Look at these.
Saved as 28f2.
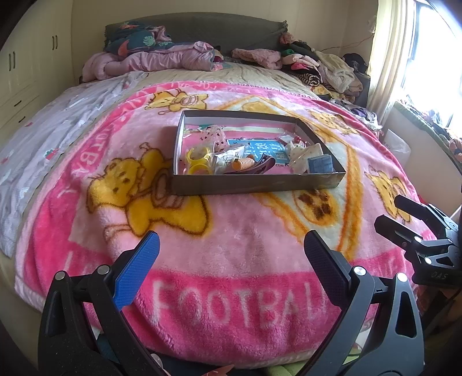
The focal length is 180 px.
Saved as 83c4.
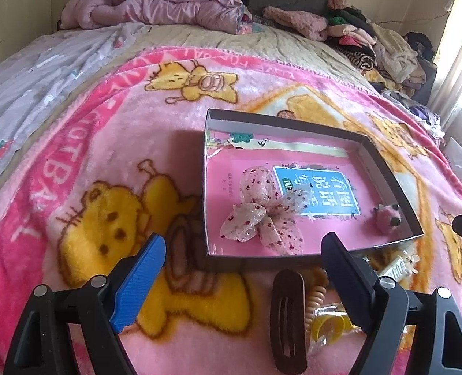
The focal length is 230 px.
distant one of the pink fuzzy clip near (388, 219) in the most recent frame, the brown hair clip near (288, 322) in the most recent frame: the pink fuzzy clip
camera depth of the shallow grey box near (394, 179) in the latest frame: 30cm
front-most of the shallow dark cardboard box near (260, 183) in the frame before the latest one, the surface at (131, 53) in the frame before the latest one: the shallow dark cardboard box near (260, 183) in the frame before the latest one
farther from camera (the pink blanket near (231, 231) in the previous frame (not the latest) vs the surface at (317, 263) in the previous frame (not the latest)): the pink blanket near (231, 231) in the previous frame (not the latest)
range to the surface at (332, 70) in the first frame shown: 130cm
